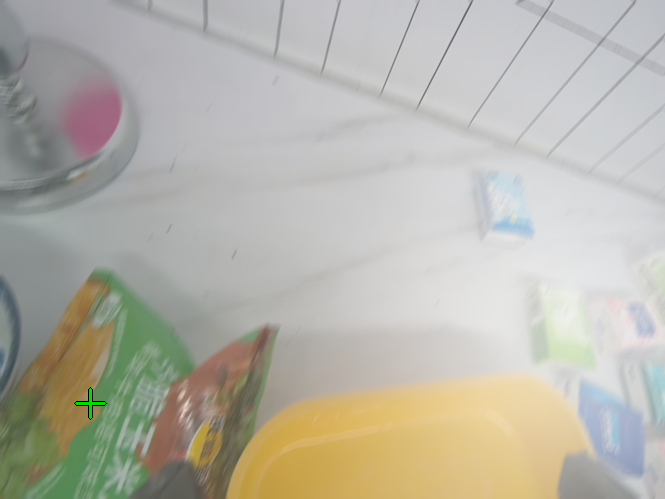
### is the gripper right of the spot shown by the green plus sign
Yep

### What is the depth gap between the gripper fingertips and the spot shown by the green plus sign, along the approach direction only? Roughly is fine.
About 8 cm

